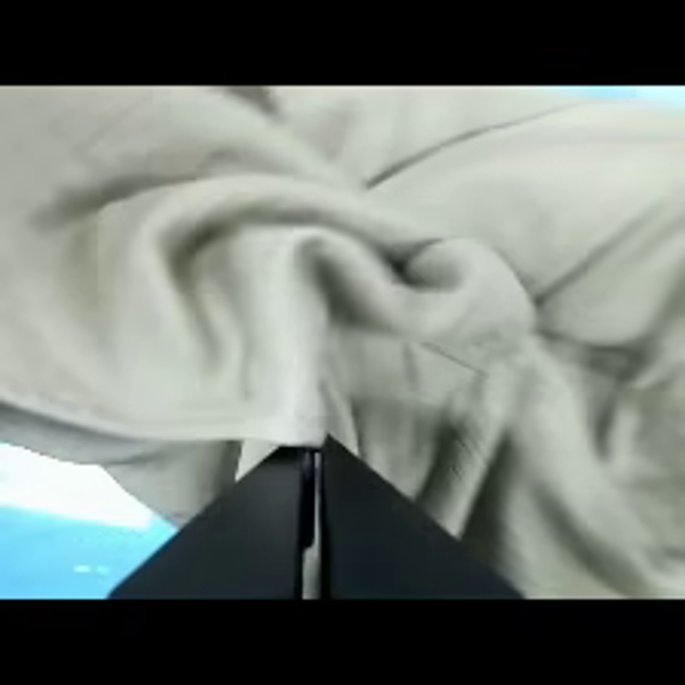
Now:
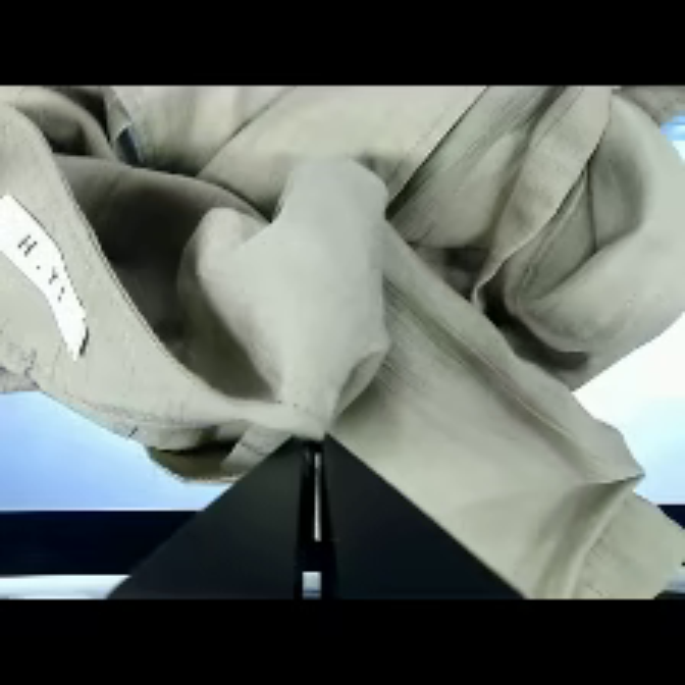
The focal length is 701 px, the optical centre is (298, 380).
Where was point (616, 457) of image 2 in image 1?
out of view
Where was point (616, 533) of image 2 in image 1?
out of view
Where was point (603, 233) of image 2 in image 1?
out of view
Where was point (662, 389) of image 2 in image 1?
out of view
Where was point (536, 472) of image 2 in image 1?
out of view
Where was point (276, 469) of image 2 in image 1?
on the gripper
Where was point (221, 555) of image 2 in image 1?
on the gripper
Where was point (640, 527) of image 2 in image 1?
out of view
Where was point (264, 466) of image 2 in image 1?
on the gripper
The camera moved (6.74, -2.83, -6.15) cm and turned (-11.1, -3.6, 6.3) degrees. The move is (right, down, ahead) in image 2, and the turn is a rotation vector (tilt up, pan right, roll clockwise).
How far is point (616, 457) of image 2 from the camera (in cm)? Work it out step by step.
In image 1: out of view, so can't triangulate
Estimated depth ~ 29.9 cm
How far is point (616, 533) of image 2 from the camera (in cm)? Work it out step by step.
In image 1: out of view, so can't triangulate
Estimated depth ~ 33.1 cm
